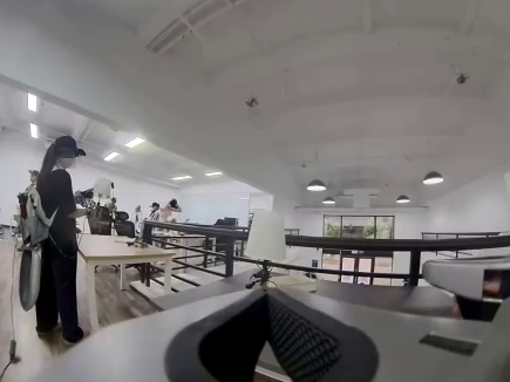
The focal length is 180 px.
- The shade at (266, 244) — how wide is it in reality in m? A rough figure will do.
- Around 0.12m.
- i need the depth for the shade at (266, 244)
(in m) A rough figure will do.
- Around 0.62m.
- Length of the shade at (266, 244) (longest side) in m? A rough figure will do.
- Around 0.17m.
